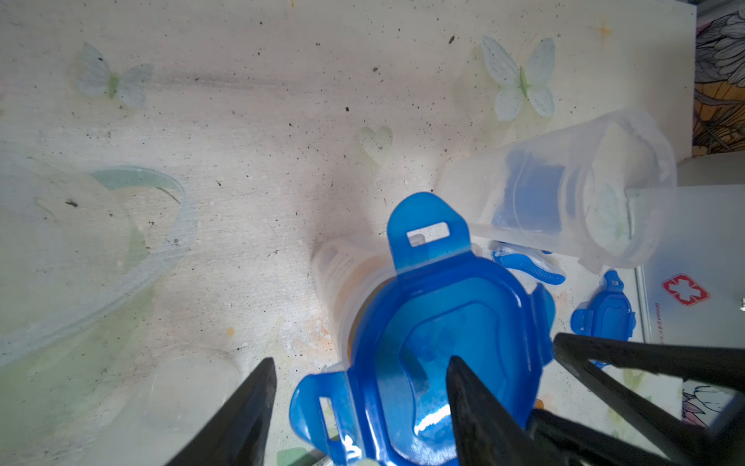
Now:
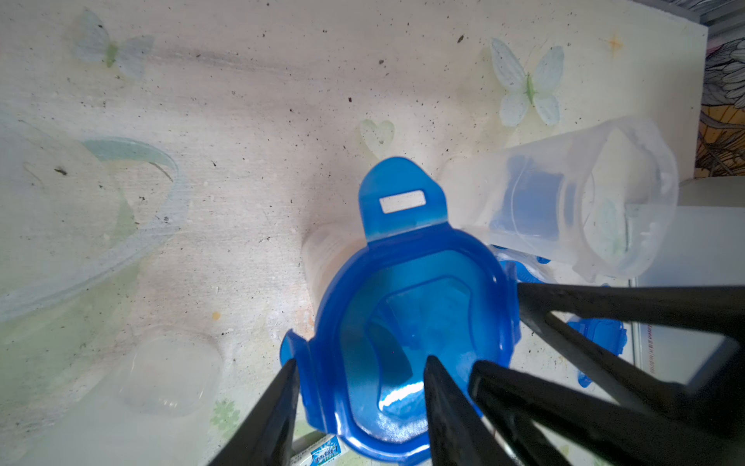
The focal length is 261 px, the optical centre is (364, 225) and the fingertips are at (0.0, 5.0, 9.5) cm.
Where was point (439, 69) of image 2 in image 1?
[432, 71]
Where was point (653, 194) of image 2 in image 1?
[652, 179]
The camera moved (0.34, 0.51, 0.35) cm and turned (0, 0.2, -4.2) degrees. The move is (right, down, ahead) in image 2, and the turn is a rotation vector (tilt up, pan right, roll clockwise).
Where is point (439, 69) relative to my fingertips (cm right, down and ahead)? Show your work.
In image 1: (432, 71)
Lens distortion: small
With the camera's turn undone = (432, 71) rotated by (0, -0.2, 4.2) degrees = (442, 77)
Disparity in y = 77 - 69 = 8 px, too small to triangulate
Depth by eye ≈ 25.4 cm
Right of the camera ≈ 7.3 cm
Down from the camera ≈ -14.2 cm
Offset = (right, down, depth) - fingertips = (7.3, -14.2, 25.4) - (0.0, 5.0, 9.5) = (7.3, -19.2, 15.9) cm
Between the fingers? no
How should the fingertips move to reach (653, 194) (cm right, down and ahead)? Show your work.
In image 1: (652, 179)
Lens distortion: small
With the camera's turn undone = (652, 179) rotated by (0, -0.2, 4.2) degrees = (653, 200)
Disparity in y = 200 - 194 = 6 px, too small to triangulate
Depth by eye ≈ 15.3 cm
Right of the camera = (x - centre x) · depth / focal length = (653 - 364) · 15.3 / 261 = 16.9 cm
Down from the camera = (y - centre y) · depth / focal length = (194 - 225) · 15.3 / 261 = -1.8 cm
Offset = (right, down, depth) - fingertips = (16.9, -1.8, 15.3) - (0.0, 5.0, 9.5) = (16.9, -6.8, 5.8) cm
Between the fingers? no
